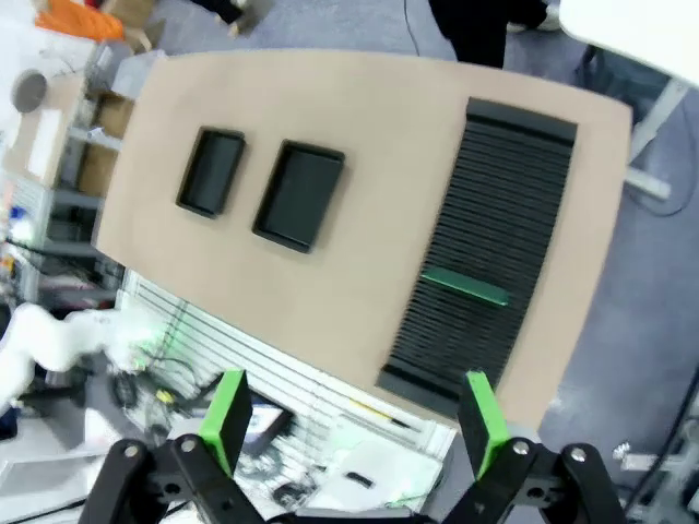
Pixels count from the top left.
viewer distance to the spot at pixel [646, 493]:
42.2 in
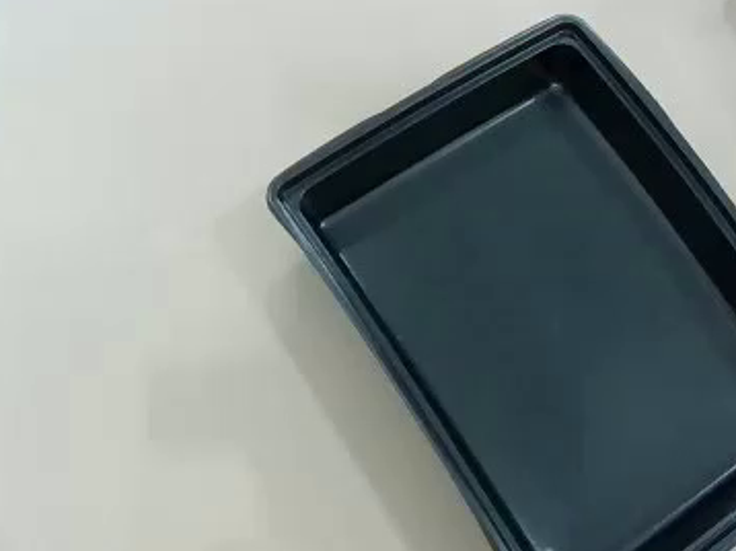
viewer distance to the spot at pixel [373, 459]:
10.2 in
